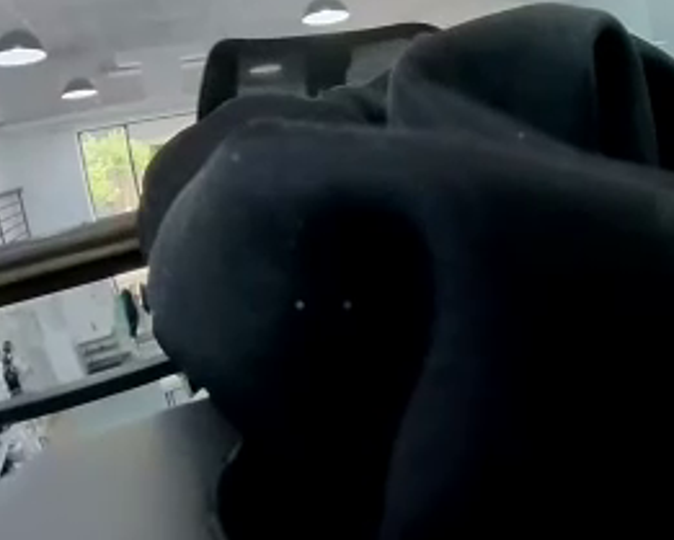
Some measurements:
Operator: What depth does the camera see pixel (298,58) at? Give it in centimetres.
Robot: roughly 46.6 cm
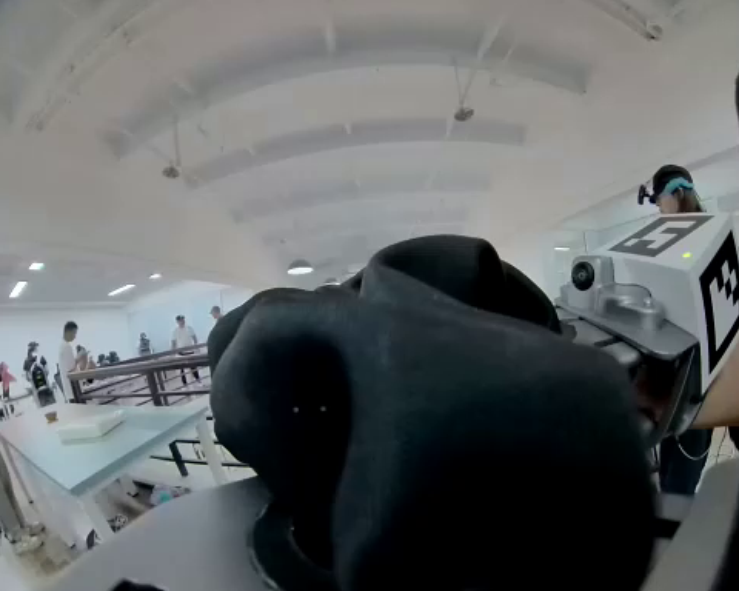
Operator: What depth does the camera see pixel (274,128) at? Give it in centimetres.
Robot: roughly 287.3 cm
